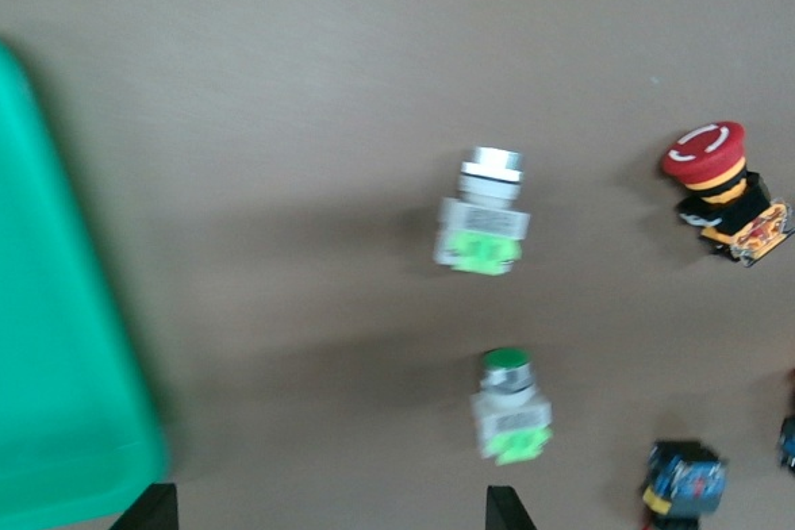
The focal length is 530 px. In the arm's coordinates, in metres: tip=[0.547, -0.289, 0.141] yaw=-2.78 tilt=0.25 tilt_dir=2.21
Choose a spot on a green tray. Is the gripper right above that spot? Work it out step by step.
Green tray: at (45, 431)
Going straight down, the gripper lands at: (329, 320)
Gap right in the image ≈ -0.176 m
Gap up in the image ≈ -0.063 m
Image right, in the arm's axes = (cos(yaw), sin(yaw)) = (cos(-2.78), sin(-2.78)) = (-0.935, -0.354)
Image up, in the arm's axes = (-sin(yaw), cos(yaw)) = (0.354, -0.935)
Move = gap right * image right + gap up * image up = -0.176 * (-0.935, -0.354) + (-0.063) * (0.354, -0.935) = (0.142, 0.121) m
Target = tip + move = (0.547, -0.289) + (0.142, 0.121) = (0.689, -0.168) m
Distance to move = sqrt(0.142^2 + 0.121^2) = 0.187 m
Lined up (within 0.02 m)? 0.187 >= 0.02, so no
